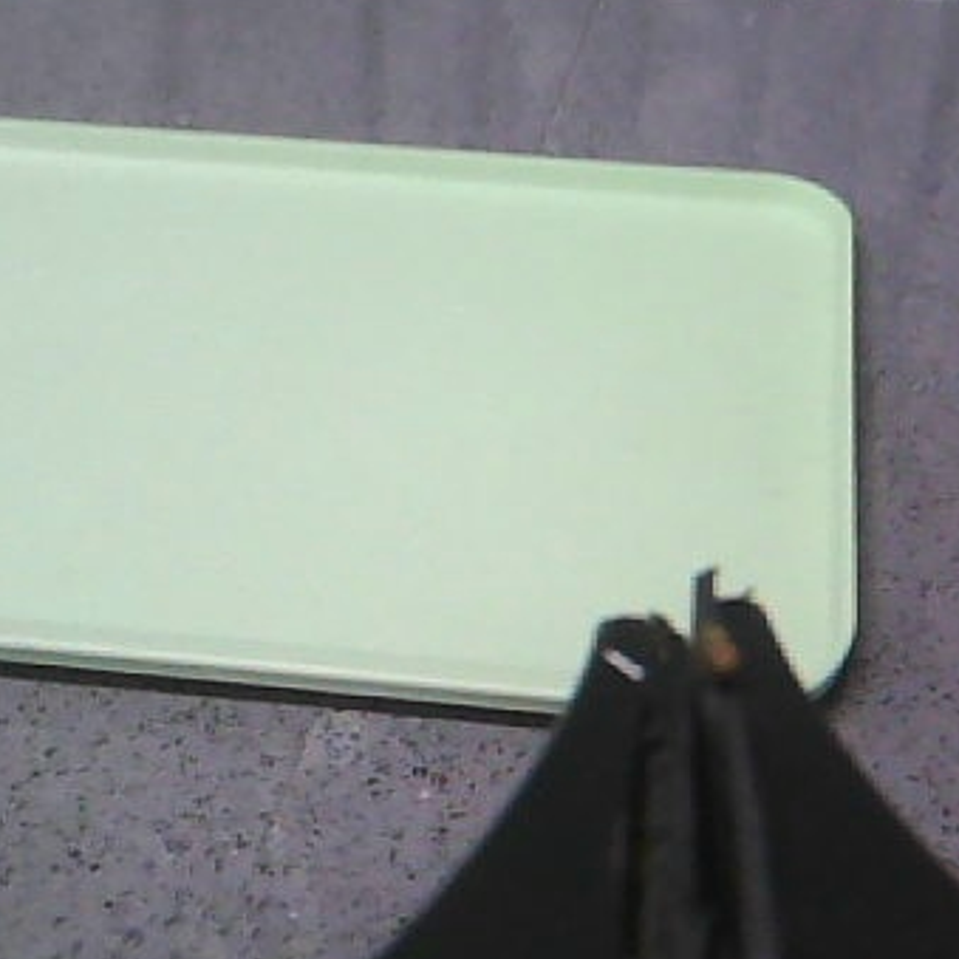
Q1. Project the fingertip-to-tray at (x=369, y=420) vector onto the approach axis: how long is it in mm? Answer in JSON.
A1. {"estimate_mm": 286}

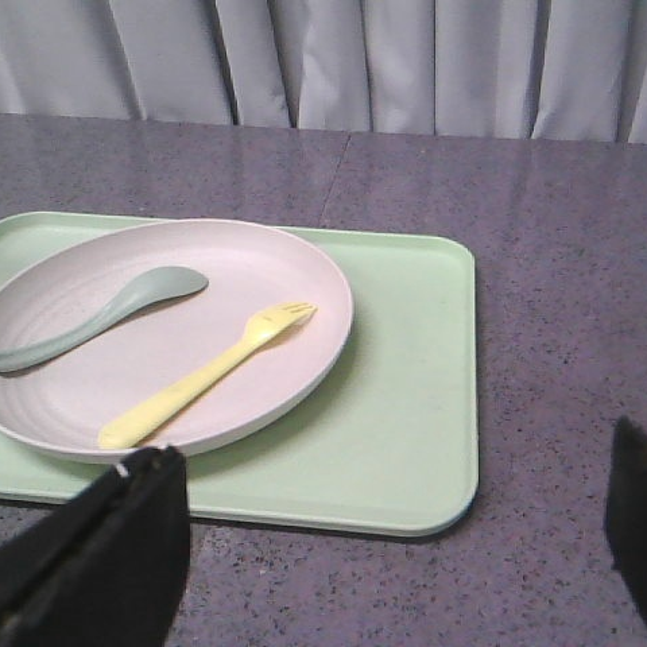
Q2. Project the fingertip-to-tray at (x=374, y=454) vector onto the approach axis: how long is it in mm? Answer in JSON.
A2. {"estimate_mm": 205}

